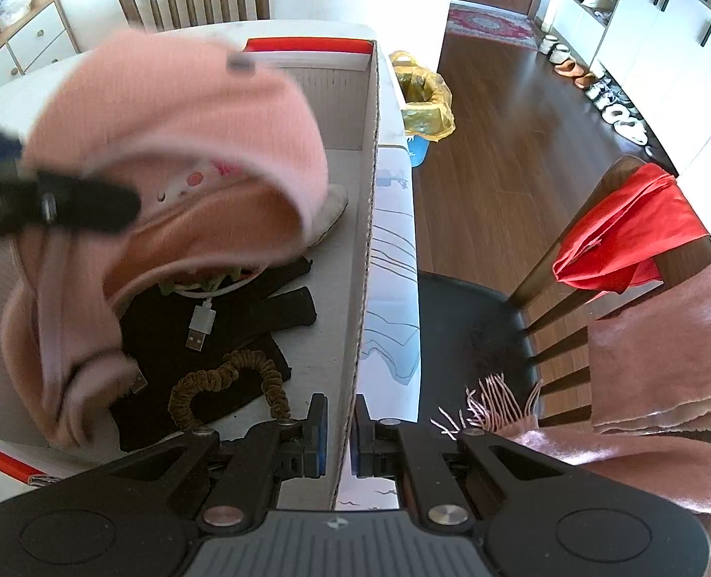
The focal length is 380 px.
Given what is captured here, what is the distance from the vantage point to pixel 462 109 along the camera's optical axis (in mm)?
1480

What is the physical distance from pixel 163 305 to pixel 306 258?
100mm

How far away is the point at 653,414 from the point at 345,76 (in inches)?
16.42

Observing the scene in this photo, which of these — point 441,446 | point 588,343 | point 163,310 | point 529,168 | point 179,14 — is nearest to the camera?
point 441,446

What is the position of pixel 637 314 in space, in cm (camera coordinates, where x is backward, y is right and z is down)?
(-32.1, 29.8, 2.1)

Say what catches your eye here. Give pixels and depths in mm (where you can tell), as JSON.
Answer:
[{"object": "red cloth", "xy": [631, 227], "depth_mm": 328}, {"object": "white table", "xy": [391, 288], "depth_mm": 247}, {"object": "white USB cable", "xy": [199, 326]}, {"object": "pink scarf", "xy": [667, 339]}, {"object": "brown coiled hair tie", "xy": [230, 376]}, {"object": "wooden chair", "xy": [543, 284], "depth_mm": 527}]

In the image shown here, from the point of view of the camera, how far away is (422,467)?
2.74 inches

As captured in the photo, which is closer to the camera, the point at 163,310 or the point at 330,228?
the point at 163,310

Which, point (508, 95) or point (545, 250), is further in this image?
point (508, 95)

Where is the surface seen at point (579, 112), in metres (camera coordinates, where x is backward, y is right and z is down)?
(-1.604, 1.186, -0.942)

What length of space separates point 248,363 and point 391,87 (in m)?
0.306

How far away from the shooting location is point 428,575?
0.040 m

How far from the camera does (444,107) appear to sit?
3.411 ft

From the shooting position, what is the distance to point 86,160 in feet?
0.298

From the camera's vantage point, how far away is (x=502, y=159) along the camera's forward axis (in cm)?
134.9

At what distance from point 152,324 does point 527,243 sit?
1.193 metres

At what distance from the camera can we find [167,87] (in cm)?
10.0

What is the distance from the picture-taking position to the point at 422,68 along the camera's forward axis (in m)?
1.113
